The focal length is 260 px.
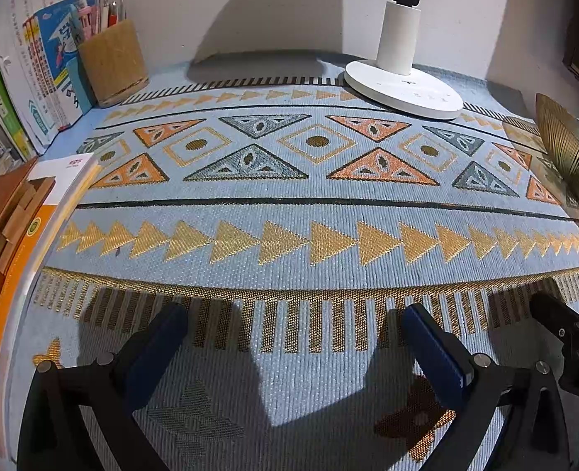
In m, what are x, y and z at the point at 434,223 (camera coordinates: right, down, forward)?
(0.092, -0.007, 0.144)

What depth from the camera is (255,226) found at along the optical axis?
0.14 metres

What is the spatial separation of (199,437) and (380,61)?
1.303 ft

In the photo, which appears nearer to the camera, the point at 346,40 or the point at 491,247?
the point at 491,247

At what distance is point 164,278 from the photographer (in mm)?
124

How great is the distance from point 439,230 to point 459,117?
8.00 inches

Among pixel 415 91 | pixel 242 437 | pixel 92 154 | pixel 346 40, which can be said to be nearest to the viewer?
pixel 242 437

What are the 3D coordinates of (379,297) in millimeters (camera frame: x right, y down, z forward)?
(44, 30, 118)

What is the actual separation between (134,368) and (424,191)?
0.620ft

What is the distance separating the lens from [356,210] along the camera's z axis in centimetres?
14.9

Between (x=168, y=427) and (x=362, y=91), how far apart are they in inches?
12.42

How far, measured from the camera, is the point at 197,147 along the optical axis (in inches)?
7.49

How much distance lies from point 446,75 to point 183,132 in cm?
40.9

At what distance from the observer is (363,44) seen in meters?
0.30

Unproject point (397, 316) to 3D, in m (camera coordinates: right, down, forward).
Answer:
(0.052, 0.039, 0.111)

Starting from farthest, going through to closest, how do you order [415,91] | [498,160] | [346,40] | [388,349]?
[346,40], [415,91], [498,160], [388,349]

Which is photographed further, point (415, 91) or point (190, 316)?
point (415, 91)

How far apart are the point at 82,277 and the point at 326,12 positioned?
0.41m

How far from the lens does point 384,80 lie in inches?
9.51

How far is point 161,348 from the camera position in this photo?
82mm

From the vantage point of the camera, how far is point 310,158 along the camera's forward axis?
0.18 metres

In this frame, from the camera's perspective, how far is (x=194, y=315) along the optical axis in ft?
0.37
